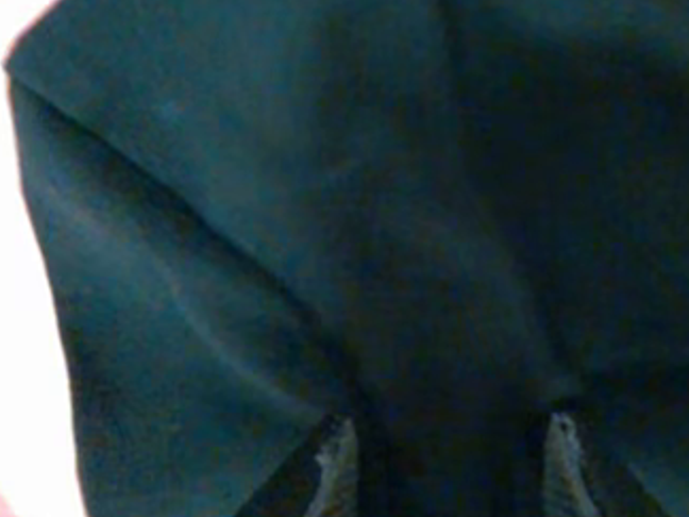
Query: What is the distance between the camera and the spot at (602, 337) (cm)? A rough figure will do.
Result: 12
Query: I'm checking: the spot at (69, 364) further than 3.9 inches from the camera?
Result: yes
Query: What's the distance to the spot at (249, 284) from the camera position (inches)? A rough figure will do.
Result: 5
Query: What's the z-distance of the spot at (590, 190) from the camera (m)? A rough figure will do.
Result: 0.12
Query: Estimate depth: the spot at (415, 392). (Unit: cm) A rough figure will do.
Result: 12
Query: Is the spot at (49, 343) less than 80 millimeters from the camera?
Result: no
